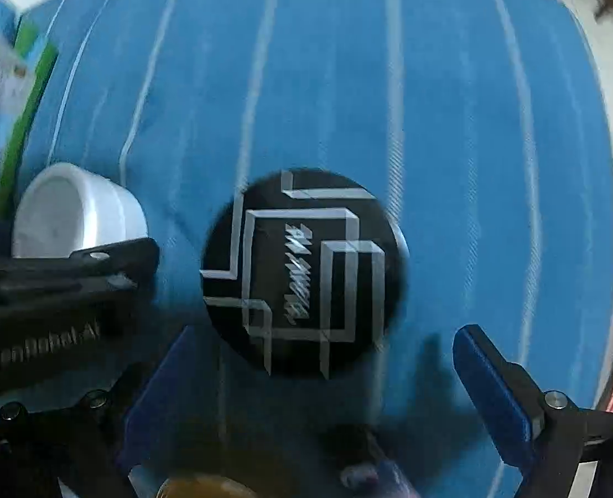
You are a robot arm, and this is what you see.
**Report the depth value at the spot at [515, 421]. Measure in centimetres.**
Around 6.5 centimetres.

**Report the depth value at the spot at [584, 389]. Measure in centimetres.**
Around 11.7 centimetres.

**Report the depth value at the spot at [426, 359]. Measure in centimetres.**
Around 13.0 centimetres.

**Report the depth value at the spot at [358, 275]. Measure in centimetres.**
Around 13.5 centimetres.

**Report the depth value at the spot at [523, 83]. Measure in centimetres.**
Around 13.3 centimetres.

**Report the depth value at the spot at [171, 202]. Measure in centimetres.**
Around 14.8 centimetres.

